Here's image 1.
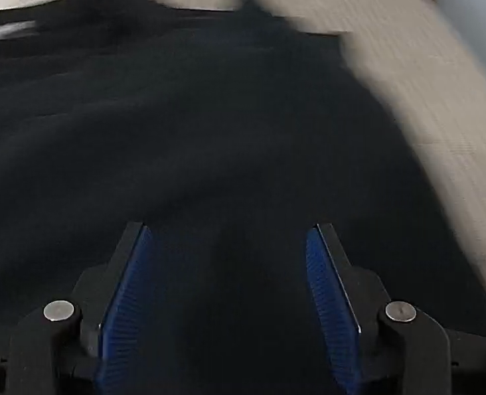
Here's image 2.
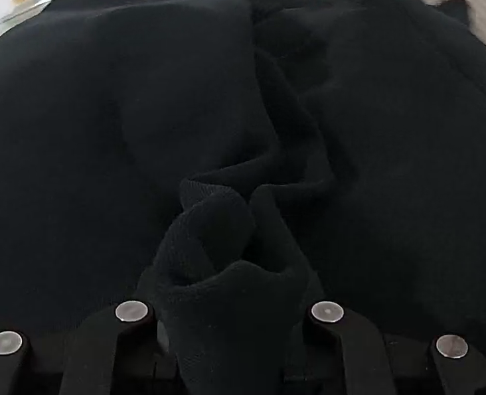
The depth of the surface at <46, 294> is 13 centimetres.
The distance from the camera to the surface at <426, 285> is 12 centimetres.
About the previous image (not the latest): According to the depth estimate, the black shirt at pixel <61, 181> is 20 centimetres from the camera.
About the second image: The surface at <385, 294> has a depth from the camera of 12 centimetres.
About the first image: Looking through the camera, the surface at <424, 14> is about 32 centimetres away.
